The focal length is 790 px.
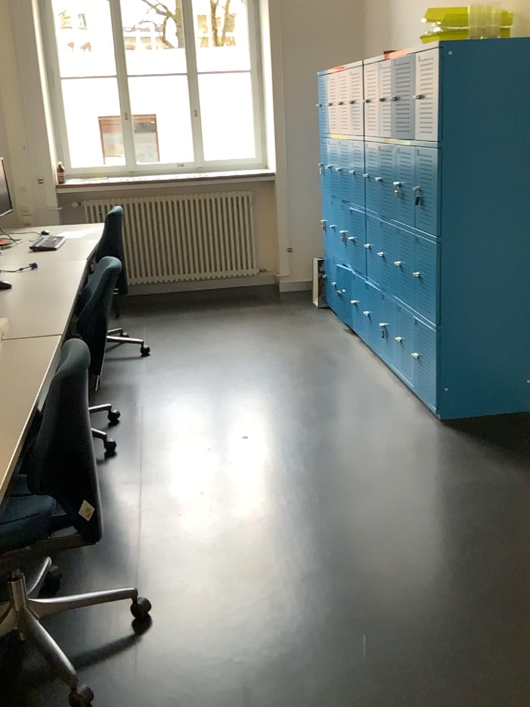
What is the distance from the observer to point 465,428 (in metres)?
3.72

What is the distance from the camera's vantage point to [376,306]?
176 inches

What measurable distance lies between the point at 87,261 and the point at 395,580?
2.57 meters

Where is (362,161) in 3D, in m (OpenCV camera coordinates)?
(0.55, -1.09, 4.41)

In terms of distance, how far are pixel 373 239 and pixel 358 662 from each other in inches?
106

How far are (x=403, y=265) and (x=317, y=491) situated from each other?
4.58ft

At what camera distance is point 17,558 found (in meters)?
2.47

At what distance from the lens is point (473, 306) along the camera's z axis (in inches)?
146

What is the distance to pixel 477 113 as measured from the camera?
343 centimetres

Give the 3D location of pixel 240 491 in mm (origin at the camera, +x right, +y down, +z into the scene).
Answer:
(-101, 555, 3221)

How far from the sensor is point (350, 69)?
4.67 m

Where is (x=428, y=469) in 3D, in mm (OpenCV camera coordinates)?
(686, 484, 3322)

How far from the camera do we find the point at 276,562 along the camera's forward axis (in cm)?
272

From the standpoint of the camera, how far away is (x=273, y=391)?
4317mm

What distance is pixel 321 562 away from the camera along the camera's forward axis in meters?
2.71

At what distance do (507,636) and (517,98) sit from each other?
2.31 meters

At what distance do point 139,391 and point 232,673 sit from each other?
2.37m
